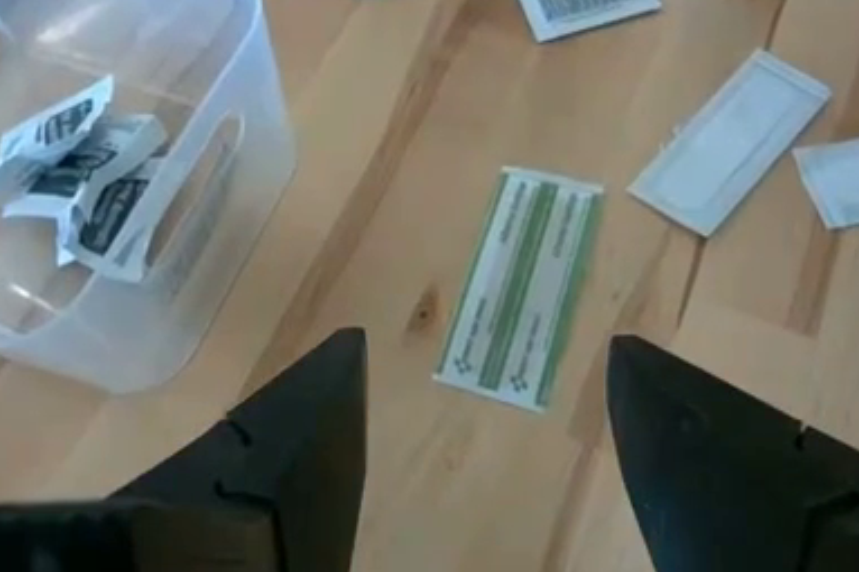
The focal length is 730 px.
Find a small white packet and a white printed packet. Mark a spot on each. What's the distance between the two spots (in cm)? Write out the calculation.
Small white packet: pixel (696, 182), depth ≈ 27.4 cm
White printed packet: pixel (43, 140), depth ≈ 28.2 cm
Offset across the image ≈ 25.2 cm
Depth offset = 28.2 - 27.4 = 0.8 cm
Straight-line distance = √(offset across the image² + depth offset²) = √(25.2² + 0.8²) = 25.2 cm
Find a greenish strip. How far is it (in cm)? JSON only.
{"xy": [521, 268], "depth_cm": 26.5}
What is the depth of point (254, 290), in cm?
27.2
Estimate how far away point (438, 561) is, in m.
0.224
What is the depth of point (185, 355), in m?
0.260
